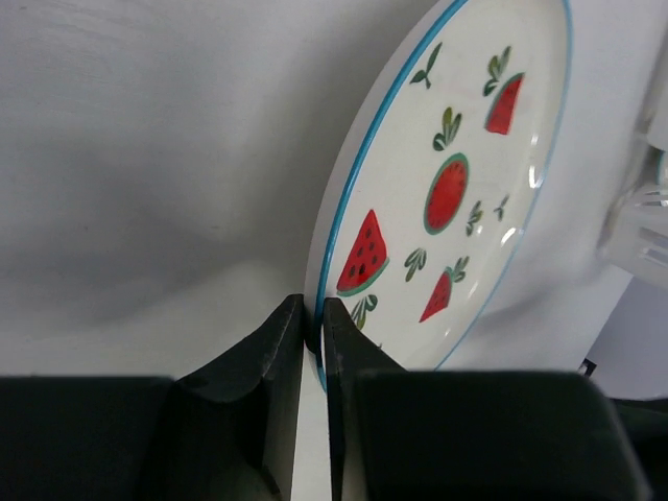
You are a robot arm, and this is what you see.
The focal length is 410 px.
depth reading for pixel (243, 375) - 0.077 metres
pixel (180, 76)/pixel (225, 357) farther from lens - pixel (180, 76)
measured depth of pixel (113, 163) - 0.117 metres
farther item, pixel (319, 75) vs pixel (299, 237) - pixel (299, 237)
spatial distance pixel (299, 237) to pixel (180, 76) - 0.077 metres
